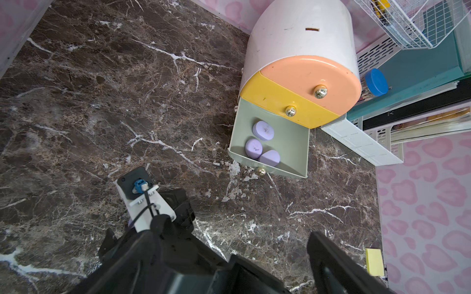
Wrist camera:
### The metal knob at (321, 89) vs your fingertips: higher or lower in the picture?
higher

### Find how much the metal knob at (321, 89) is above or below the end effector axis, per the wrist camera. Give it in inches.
1.6 inches up

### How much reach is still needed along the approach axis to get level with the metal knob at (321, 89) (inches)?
around 9.5 inches

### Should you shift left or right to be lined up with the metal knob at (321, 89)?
right

